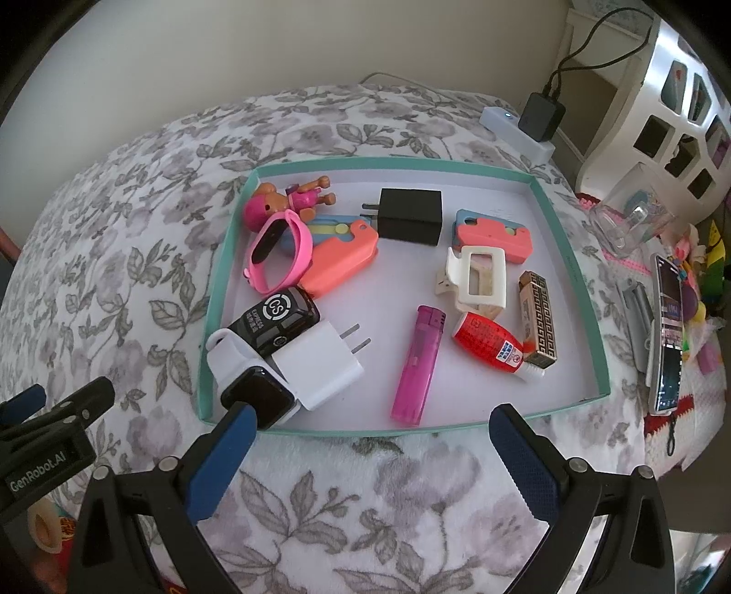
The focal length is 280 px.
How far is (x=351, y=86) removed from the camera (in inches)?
14.78

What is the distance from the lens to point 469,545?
5.64 inches

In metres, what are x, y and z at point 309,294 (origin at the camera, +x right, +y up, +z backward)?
(-0.044, 0.019, -0.199)

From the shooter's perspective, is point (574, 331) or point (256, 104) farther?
point (256, 104)

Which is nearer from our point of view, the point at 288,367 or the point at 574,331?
the point at 288,367

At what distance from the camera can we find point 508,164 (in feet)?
0.957

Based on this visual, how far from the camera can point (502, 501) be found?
0.512ft

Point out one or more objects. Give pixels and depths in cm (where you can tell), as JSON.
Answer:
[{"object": "phone", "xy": [667, 329]}, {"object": "slim gold patterned box", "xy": [538, 315], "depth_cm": 17.7}, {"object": "white plug adapter", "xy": [320, 366], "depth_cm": 16.6}, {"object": "white power strip", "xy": [514, 130], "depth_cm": 29.2}, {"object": "coral-coloured case", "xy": [341, 265], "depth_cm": 19.9}, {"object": "cream hair clip", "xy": [478, 281], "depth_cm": 19.0}]

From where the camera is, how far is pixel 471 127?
0.324m

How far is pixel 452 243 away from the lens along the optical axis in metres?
0.230

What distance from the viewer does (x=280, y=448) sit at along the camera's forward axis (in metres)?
0.172

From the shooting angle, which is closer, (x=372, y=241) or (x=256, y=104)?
(x=372, y=241)

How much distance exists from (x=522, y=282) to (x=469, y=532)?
200 mm

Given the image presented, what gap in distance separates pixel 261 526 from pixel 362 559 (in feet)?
0.240

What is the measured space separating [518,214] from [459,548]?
0.310 metres

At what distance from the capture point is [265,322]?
0.173 m

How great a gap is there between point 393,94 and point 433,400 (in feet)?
1.555

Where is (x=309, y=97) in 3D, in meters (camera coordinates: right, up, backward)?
(-0.105, 0.381, -0.357)
